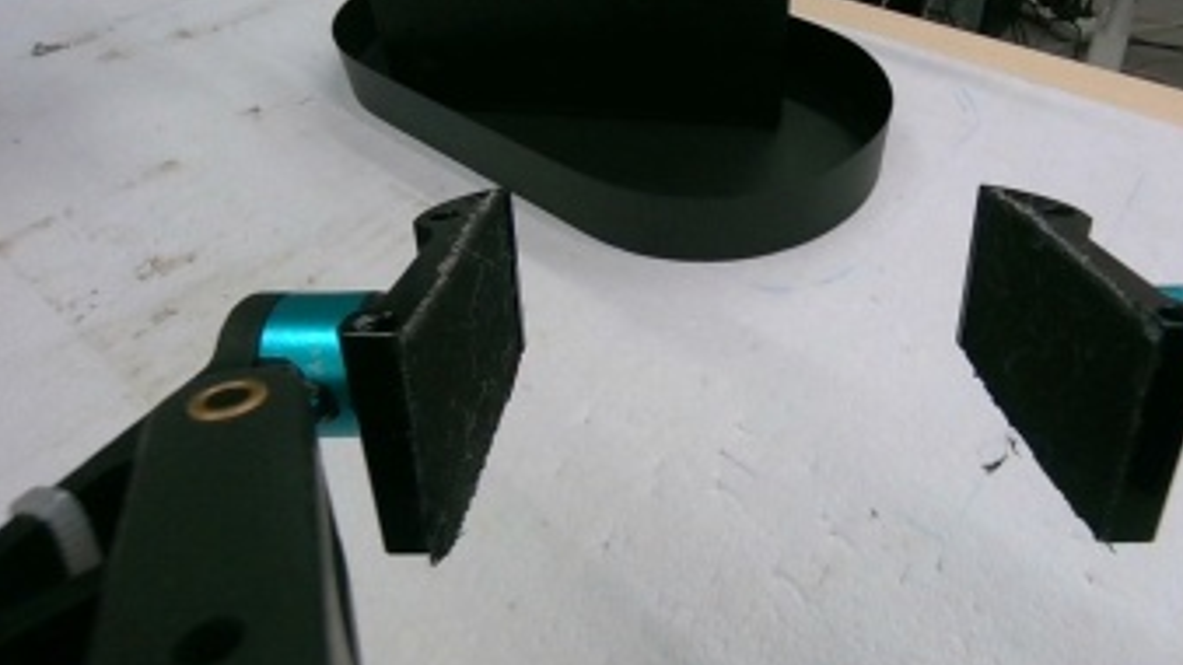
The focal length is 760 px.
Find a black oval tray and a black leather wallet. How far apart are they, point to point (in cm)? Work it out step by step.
Black oval tray: at (652, 162), depth ≈ 33.1 cm
Black leather wallet: at (593, 5), depth ≈ 32.3 cm
Offset across the image ≈ 7.0 cm
Depth offset = 33.1 - 32.3 = 0.8 cm
Straight-line distance = √(offset across the image² + depth offset²) = √(7.0² + 0.8²) = 7.0 cm
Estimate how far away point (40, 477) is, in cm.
22.3
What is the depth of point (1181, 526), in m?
0.202
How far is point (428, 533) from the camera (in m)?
0.082
